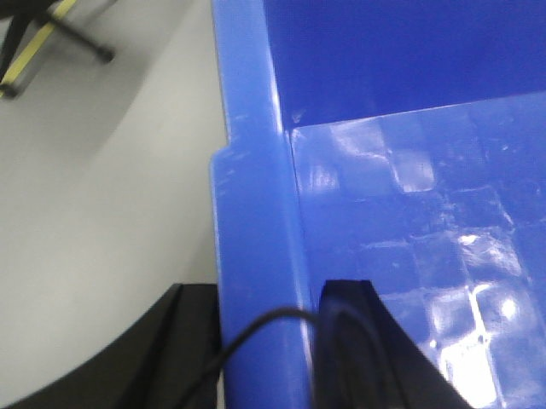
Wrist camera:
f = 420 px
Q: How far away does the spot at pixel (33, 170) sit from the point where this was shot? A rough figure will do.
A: Approximately 143 cm
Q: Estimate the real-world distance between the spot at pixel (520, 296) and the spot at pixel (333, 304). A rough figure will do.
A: Approximately 21 cm
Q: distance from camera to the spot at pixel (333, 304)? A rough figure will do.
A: Approximately 10 cm
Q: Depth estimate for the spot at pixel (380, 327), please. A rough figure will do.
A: Approximately 9 cm
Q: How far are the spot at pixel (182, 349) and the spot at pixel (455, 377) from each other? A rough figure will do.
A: Approximately 21 cm
